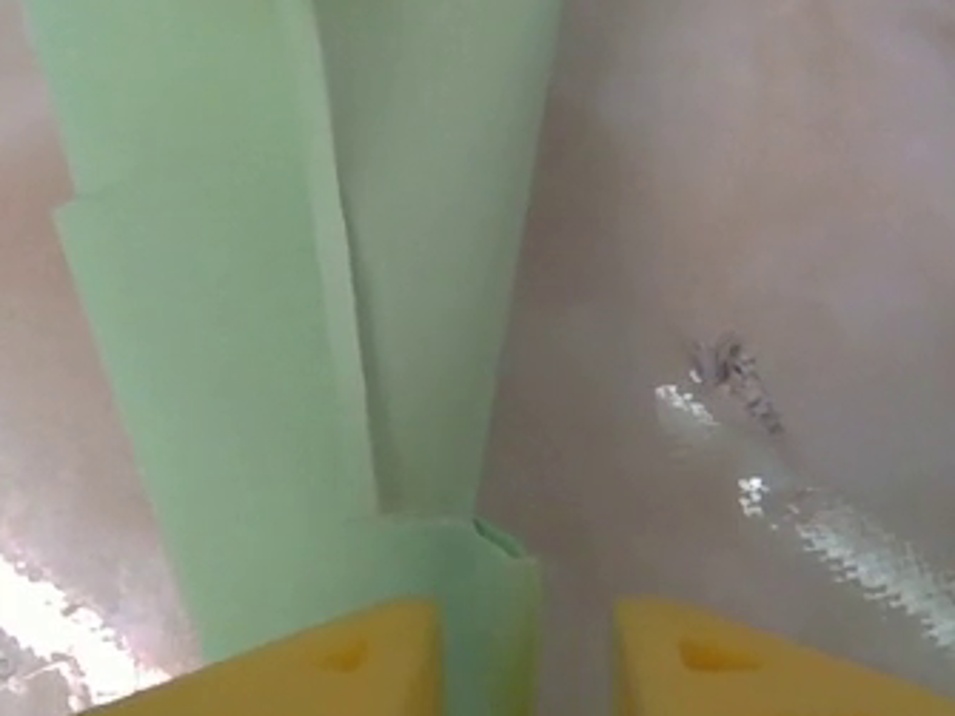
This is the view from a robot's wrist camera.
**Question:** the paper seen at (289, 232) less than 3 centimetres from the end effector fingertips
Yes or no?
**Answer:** no

